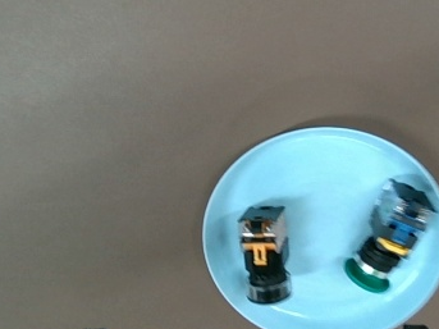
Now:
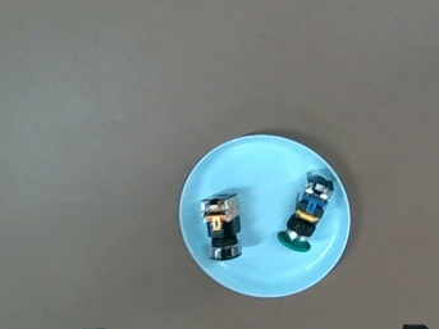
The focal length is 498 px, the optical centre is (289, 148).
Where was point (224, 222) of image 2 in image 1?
[271, 252]
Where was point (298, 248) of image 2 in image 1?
[373, 288]
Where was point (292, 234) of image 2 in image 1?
[366, 268]
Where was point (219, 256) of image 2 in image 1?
[261, 299]
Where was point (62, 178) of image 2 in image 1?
[27, 178]
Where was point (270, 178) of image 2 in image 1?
[335, 185]
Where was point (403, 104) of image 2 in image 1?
out of view
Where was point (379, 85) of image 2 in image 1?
out of view
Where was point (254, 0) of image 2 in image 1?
out of view
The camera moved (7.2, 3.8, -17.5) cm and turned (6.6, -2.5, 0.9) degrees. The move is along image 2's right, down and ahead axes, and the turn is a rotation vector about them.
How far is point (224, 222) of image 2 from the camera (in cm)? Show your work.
In image 1: (271, 252)
Lens distortion: small
Corrected for the turn = (271, 252) rotated by (-6.6, 2.5, -0.9) degrees = (295, 314)
Shift in y = 314 - 222 = 92 px
Pixels from centre = 314 - 148 = 166 px
Depth = (focal length × move down - pixels from centre × move ahead) / shift = (498 × 3.8 - 166 × (-17.5)) / 92 = (1892.4 - (-2905)) / 92 = 4797.4 / 92 = 52.1 cm
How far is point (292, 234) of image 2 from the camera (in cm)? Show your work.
In image 1: (366, 268)
Lens distortion: small
Corrected for the turn = (366, 268) rotated by (-6.6, 2.5, -0.9) degrees = (394, 330)
Shift in x = 394 - 292 = 102 px
Pixels from centre = 394 - 289 = 105 px
Depth = (focal length × move right - pixels from centre × move ahead) / shift = (498 × 7.2 - 105 × (-17.5)) / 102 = (3585.6 - (-1837.5)) / 102 = 5423.1 / 102 = 53.2 cm
